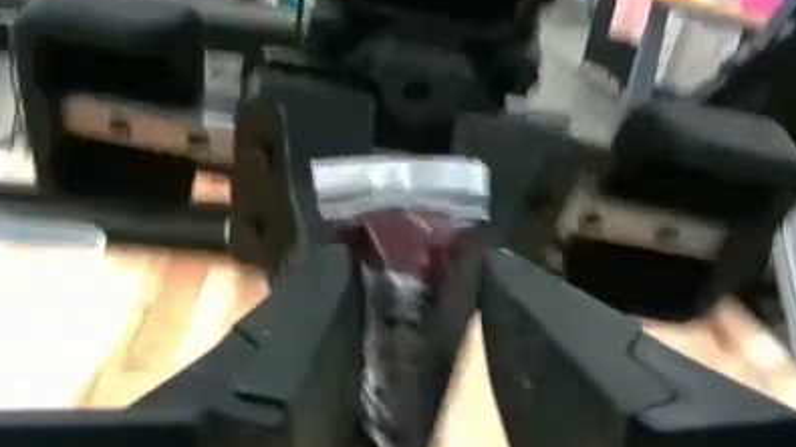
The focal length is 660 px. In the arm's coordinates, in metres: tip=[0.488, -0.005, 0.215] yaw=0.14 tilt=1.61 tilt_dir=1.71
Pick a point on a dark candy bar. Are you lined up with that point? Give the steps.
Dark candy bar: pixel (400, 276)
Spot straight below the gripper: (418, 275)
Offset right in the image ≈ -0.003 m
Offset up in the image ≈ 0.000 m
Image right, in the arm's axes = (cos(yaw), sin(yaw)) = (cos(0.14), sin(0.14)) = (0.990, 0.140)
Image up, in the arm's axes = (-sin(yaw), cos(yaw)) = (-0.140, 0.990)
Move = offset right · image right + offset up · image up = -0.003 · (0.990, 0.140) + 0.000 · (-0.140, 0.990) = (-0.003, 0.000) m
New position = tip + move = (0.488, -0.005) + (-0.003, 0.000) = (0.485, -0.005) m
Length of the move = √((-0.003)² + 0.000²) = 0.003 m
Lined up (within 0.02 m)? 0.003 < 0.02, so yes
